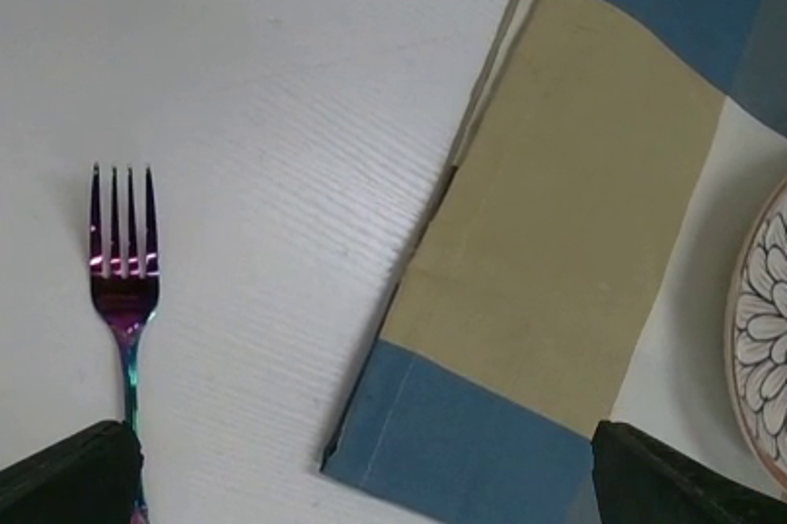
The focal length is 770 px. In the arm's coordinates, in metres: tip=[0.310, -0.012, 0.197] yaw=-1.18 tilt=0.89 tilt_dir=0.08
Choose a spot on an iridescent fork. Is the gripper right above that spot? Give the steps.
Iridescent fork: at (127, 318)
Spot straight below the gripper: (224, 373)
Error right in the picture ≈ -0.039 m
Error up in the picture ≈ 0.024 m
Picture right, in the arm's axes = (cos(yaw), sin(yaw)) = (cos(-1.18), sin(-1.18)) = (0.381, -0.925)
Picture up, in the arm's axes = (-sin(yaw), cos(yaw)) = (0.925, 0.381)
Move = error right · picture right + error up · picture up = -0.039 · (0.381, -0.925) + 0.024 · (0.925, 0.381) = (0.007, 0.045) m
New position = tip + move = (0.310, -0.012) + (0.007, 0.045) = (0.317, 0.033) m
Length of the move = √(0.007² + 0.045²) = 0.046 m
Lined up (within 0.02 m)? 0.046 ≥ 0.02, so no
